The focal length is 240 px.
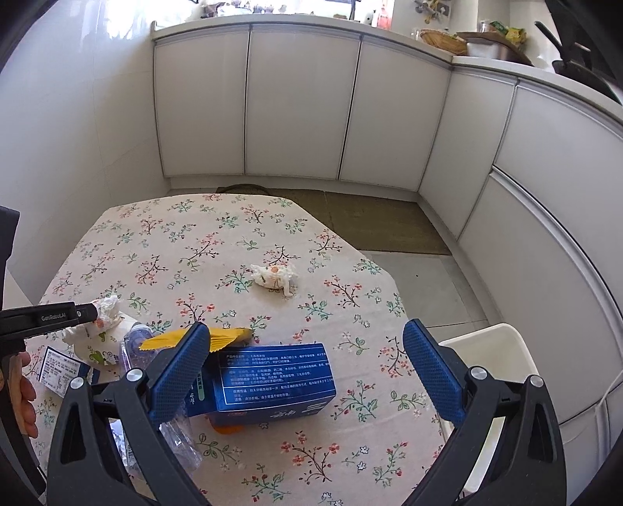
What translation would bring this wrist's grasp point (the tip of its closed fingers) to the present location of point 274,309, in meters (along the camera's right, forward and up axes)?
(-0.041, 0.163, -0.028)

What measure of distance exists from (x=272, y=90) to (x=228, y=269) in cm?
74.7

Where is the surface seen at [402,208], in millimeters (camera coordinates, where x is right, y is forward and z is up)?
(454, 1060, 231)

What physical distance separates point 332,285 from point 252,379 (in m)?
0.188

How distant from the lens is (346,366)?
0.243 m

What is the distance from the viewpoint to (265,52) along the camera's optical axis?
2.019 ft

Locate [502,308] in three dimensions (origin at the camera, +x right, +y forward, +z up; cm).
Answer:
(57.2, 51.6, -14.9)

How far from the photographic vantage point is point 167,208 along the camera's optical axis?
1.331 ft

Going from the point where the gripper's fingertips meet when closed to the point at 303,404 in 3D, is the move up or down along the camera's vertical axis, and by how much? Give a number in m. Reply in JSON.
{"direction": "down", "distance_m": 0.085}

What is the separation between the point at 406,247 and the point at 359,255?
0.536 m

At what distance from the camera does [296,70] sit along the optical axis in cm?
67.3

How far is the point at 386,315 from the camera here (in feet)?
0.983

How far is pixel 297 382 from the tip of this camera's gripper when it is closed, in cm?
8.6

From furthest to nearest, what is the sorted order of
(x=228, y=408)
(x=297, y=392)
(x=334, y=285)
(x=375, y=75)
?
(x=375, y=75) → (x=334, y=285) → (x=297, y=392) → (x=228, y=408)

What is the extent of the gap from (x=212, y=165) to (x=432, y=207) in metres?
0.968

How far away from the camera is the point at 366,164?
3.142ft

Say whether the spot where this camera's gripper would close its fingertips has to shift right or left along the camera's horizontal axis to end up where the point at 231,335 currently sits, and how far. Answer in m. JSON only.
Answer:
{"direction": "left", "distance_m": 0.051}

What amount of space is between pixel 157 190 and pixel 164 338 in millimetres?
1000

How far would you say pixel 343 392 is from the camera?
22.0 cm

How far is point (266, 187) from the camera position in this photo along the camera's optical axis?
40.80 inches

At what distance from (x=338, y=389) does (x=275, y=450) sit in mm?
92

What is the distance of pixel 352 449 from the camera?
0.570ft

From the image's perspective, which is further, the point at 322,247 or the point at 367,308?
the point at 322,247

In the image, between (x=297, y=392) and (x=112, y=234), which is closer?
(x=297, y=392)

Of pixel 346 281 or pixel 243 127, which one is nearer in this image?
pixel 346 281

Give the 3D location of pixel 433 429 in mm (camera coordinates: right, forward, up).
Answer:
(137, 183, -186)

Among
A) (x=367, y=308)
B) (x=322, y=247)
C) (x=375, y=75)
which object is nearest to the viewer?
(x=367, y=308)
